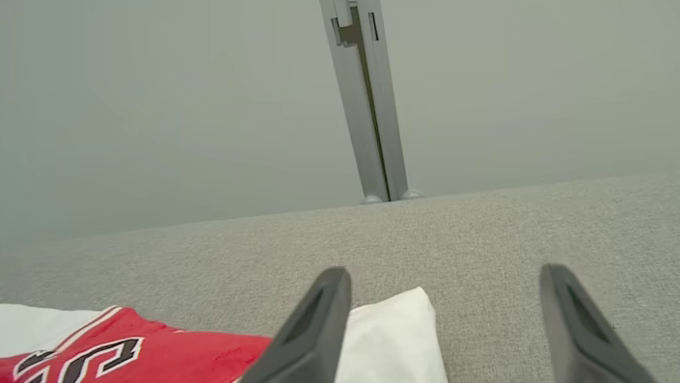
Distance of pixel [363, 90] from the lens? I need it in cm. It's roughly 70.6 centimetres from the lens.
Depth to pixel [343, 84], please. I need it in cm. Somewhere near 70.7 centimetres.
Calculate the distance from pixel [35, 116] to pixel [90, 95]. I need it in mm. Close to 103 millimetres.
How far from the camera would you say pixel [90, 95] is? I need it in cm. Approximately 78.0 centimetres.
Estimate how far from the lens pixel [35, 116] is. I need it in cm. I'd estimate 81.2 centimetres.
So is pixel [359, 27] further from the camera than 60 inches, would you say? no
